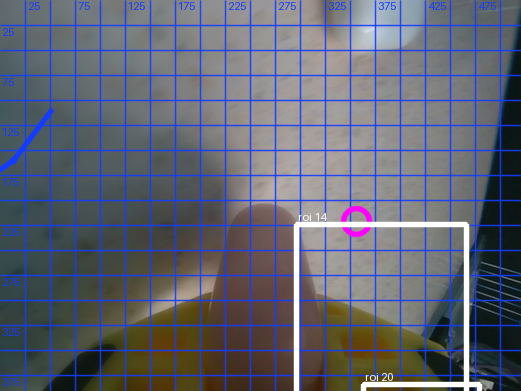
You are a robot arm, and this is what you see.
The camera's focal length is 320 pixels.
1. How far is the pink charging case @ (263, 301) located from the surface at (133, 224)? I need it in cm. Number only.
4.7
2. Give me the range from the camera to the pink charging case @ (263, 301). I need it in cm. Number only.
5.8
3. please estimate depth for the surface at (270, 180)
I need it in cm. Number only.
12.2
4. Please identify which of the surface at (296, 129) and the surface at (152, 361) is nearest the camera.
surface at (152, 361)
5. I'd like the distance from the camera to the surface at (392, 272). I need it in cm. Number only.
25.0
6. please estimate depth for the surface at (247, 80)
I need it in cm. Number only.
10.3
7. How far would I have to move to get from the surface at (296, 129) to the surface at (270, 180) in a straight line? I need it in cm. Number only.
2.4
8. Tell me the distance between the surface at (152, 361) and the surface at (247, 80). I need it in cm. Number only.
8.3
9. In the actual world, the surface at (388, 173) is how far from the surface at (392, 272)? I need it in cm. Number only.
9.2
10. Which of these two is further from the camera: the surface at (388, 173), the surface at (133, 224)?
surface at (388, 173)
